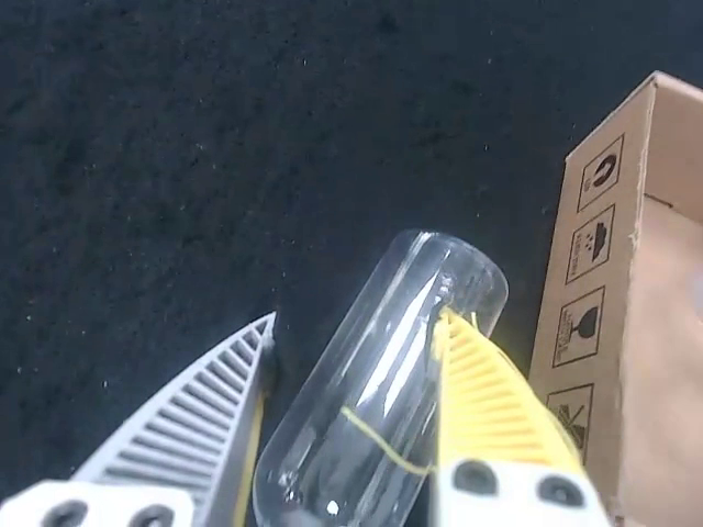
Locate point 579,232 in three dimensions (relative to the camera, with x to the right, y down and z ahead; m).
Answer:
(0.087, -0.009, 0.181)

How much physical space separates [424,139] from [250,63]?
0.082 metres

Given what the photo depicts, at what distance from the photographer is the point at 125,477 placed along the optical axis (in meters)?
0.080

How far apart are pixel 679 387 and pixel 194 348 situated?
179 mm

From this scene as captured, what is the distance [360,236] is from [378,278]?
3.4cm

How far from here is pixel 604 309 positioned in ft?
0.472

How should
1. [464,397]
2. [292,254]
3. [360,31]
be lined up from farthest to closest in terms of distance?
[360,31]
[292,254]
[464,397]

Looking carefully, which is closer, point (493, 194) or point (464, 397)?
point (464, 397)

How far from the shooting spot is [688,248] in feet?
0.713

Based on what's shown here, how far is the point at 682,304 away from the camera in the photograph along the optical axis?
20.6cm

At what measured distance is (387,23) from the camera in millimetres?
242

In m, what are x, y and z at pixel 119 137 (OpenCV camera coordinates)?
(-0.084, -0.046, 0.191)

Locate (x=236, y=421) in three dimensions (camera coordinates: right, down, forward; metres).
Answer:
(-0.020, 0.031, 0.096)

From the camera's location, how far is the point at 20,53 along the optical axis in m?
0.200

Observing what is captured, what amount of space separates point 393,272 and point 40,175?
131 millimetres

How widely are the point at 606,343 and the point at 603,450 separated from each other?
2.9cm

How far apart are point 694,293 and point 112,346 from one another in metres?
0.227

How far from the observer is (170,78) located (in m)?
0.207

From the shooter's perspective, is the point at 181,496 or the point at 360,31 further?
the point at 360,31

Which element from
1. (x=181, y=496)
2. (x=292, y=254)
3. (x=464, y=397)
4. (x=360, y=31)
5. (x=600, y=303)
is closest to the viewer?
(x=181, y=496)

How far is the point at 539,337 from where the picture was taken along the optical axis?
18.2 centimetres

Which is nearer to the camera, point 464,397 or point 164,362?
point 464,397

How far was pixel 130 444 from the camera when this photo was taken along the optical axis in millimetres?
86
